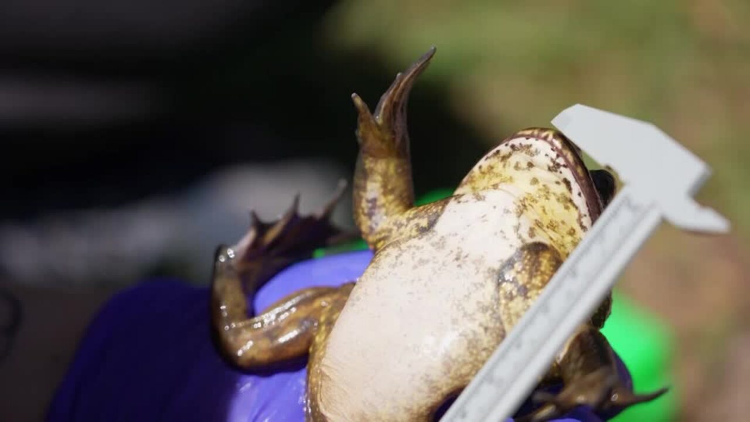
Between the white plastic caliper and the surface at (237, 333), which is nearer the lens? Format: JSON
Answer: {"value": "white plastic caliper"}
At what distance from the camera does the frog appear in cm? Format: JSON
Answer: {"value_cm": 40.8}
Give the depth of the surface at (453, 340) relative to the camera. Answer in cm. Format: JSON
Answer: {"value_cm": 39.9}
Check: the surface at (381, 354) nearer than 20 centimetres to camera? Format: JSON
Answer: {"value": false}
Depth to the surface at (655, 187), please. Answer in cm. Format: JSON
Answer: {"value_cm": 35.6}
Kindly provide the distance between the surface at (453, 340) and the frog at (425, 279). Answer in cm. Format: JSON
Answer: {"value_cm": 2.5}
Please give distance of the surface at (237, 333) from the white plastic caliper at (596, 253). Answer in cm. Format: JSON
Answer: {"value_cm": 19.1}
